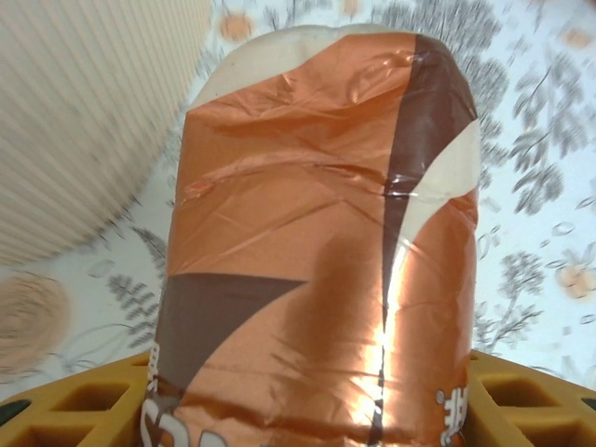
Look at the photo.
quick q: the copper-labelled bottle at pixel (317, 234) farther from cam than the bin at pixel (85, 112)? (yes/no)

no

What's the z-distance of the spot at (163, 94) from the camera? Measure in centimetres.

15.1 centimetres

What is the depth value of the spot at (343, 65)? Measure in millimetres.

60 millimetres

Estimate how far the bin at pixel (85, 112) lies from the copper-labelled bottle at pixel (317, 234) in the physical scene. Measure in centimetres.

9.3 centimetres

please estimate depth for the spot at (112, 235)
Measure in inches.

6.0 inches

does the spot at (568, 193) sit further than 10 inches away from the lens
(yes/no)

no

